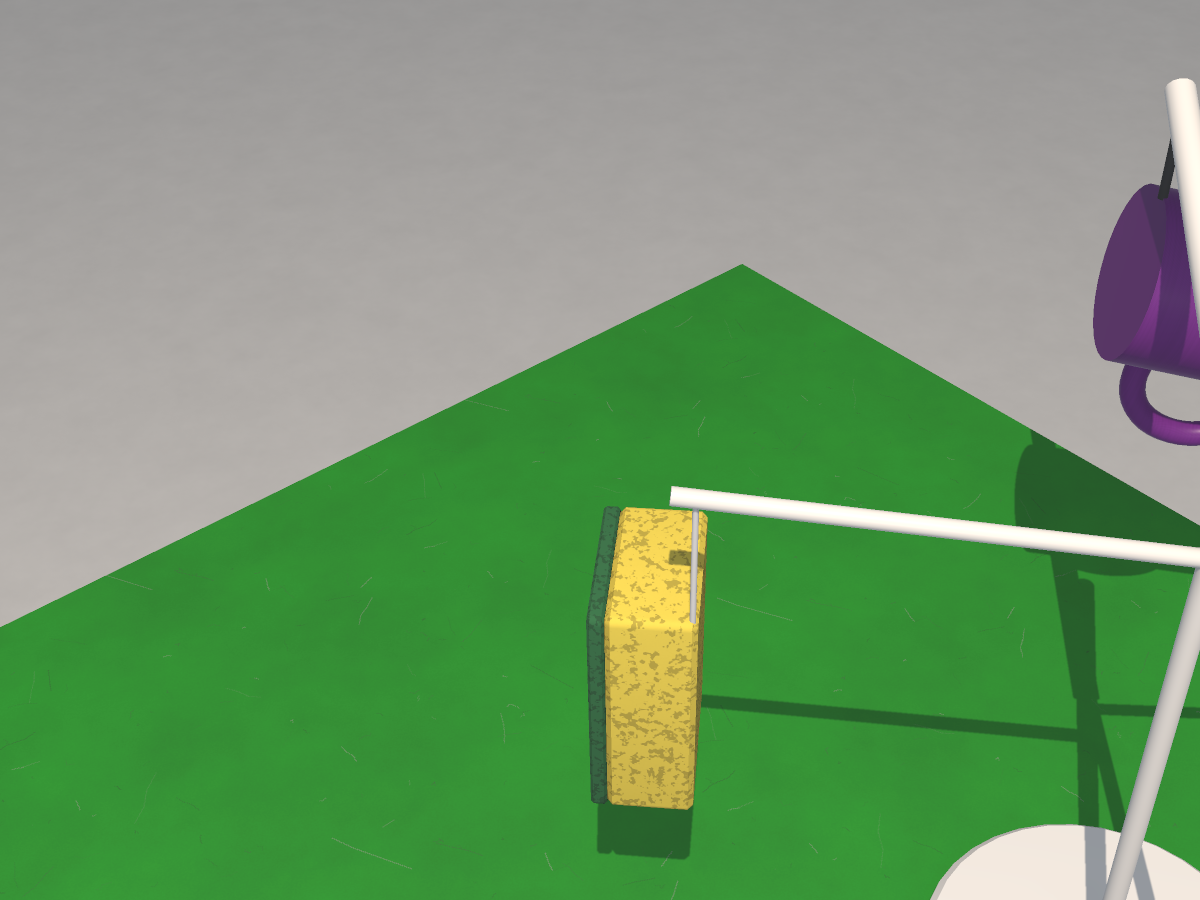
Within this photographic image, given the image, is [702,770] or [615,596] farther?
[702,770]

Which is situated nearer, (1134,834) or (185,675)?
(1134,834)

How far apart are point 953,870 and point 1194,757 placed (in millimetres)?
141

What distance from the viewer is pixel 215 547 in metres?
0.864

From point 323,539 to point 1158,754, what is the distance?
1.491ft

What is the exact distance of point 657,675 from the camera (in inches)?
22.25

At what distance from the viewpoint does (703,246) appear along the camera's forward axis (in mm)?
2502

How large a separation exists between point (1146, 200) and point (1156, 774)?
208 millimetres

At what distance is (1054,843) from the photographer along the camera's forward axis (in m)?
0.689

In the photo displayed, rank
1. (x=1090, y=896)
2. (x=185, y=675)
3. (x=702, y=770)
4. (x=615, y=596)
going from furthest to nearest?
(x=185, y=675) > (x=702, y=770) > (x=1090, y=896) > (x=615, y=596)

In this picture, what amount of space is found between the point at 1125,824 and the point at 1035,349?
1752 mm

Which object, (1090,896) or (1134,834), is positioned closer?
(1134,834)

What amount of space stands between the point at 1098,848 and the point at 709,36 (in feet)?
8.448

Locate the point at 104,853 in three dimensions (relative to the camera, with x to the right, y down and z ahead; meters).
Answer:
(-0.212, 0.173, 0.710)

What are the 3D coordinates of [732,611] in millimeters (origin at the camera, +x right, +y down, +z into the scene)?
(66, 80, 821)

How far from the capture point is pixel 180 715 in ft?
2.532

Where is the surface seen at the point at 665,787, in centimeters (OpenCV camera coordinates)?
(2.4, 12.2, 60.0)

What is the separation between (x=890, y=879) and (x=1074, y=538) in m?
0.236

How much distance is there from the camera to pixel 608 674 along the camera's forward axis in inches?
22.38

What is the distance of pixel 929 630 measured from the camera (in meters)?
0.808

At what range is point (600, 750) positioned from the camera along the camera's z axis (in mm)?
592

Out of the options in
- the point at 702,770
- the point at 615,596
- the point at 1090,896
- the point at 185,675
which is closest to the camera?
the point at 615,596

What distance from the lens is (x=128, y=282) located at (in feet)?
8.029
